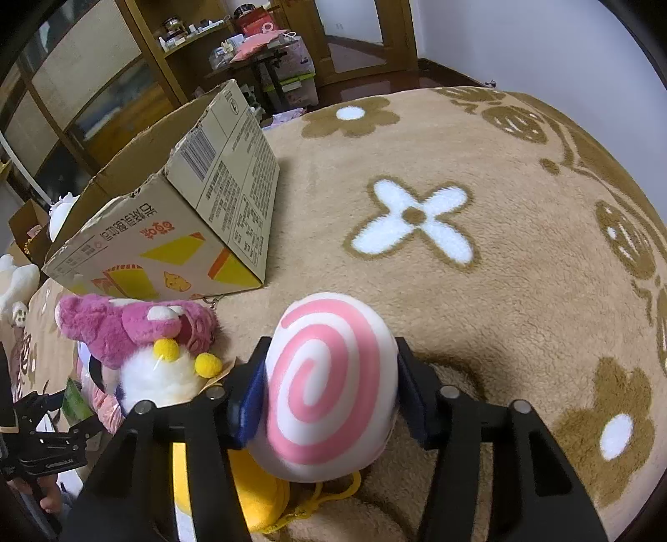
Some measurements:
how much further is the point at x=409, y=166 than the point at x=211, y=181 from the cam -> About 69 mm
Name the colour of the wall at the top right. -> White, slightly bluish
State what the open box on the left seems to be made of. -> The open box seems to be made of cardboard.
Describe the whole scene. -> A gripper holds a pink and white swirl-patterned object above a tan blanket with a flower pattern. Several plush toys and an open box sit on the left, and a second gripper shows at the left edge. Shelves, a door and a pale wall are in the background.
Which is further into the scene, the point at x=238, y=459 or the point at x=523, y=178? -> The point at x=523, y=178
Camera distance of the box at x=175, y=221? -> About 113 mm
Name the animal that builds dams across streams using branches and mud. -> The beaver
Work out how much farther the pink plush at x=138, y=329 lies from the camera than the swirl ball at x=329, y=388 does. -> About 38 mm
